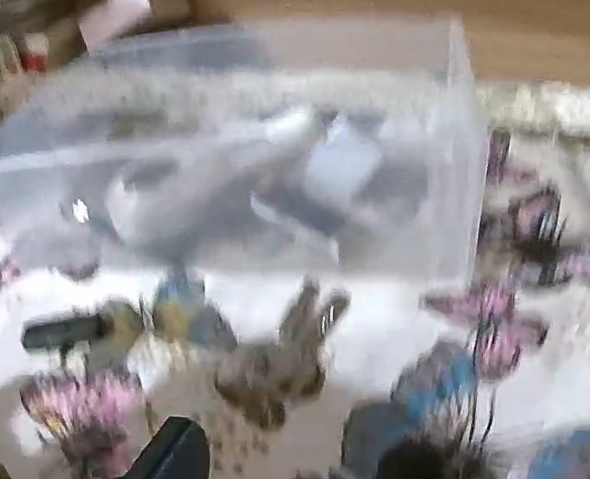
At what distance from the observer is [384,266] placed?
0.759ft

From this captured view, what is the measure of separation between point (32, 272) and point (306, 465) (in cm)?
19.6

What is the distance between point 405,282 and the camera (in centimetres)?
23.3

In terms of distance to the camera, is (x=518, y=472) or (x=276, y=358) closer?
(x=518, y=472)

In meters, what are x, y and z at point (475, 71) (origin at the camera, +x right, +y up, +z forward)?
(0.144, 0.143, 0.413)

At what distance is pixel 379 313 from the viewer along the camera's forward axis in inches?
8.73

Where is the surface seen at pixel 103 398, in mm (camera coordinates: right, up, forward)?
(-82, -63, 206)

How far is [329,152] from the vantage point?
0.648 feet

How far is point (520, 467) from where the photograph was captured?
0.497 feet

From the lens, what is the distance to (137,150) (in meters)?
0.213

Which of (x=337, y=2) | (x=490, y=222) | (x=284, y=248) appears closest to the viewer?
(x=284, y=248)

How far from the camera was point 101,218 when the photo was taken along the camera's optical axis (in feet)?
0.800

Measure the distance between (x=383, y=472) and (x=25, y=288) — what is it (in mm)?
214

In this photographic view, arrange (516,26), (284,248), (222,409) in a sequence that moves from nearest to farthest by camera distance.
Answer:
(222,409) < (284,248) < (516,26)

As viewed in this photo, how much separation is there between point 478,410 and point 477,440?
0.013 m

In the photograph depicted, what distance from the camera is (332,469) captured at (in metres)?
0.168

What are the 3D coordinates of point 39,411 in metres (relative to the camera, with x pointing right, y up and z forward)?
(-0.113, -0.069, 0.204)

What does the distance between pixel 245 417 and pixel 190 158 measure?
10.2 centimetres

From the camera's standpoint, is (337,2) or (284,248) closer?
(284,248)

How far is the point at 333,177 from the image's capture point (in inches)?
8.06

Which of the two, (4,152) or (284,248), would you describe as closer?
(284,248)

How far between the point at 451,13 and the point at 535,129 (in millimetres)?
132

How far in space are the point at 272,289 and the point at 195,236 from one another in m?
0.043
